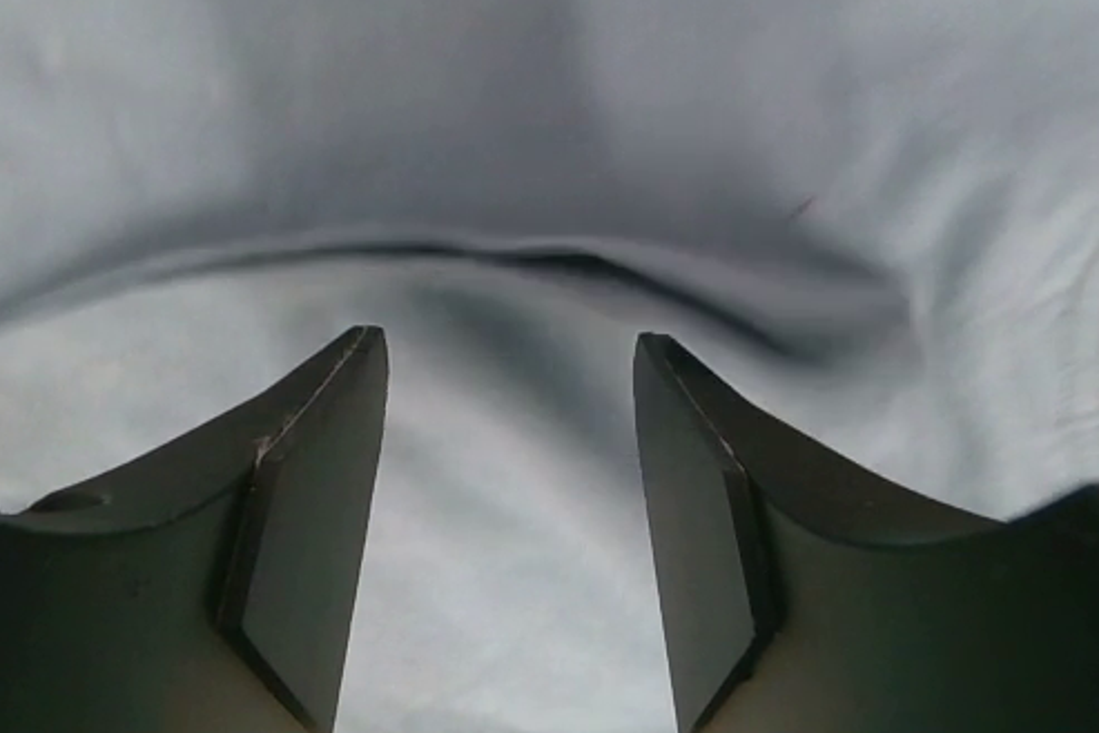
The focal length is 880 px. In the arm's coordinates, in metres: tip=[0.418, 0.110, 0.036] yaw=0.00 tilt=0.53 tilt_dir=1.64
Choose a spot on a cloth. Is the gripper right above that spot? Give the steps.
Cloth: at (821, 25)
Spot straight below the gripper: (510, 310)
Offset right in the image ≈ 0.051 m
Offset up in the image ≈ 0.054 m
Image right, in the arm's axes = (cos(yaw), sin(yaw)) = (cos(0.00), sin(0.00)) = (1.000, 0.000)
Image up, in the arm's axes = (-sin(yaw), cos(yaw)) = (0.000, 1.000)
Move = offset right * image right + offset up * image up = 0.051 * (1.000, 0.000) + 0.054 * (0.000, 1.000) = (0.051, 0.054) m
Target = tip + move = (0.418, 0.110) + (0.051, 0.054) = (0.469, 0.164) m
Length of the move = sqrt(0.051^2 + 0.054^2) = 0.074 m
Lined up (within 0.02 m)? 0.074 >= 0.02, so no
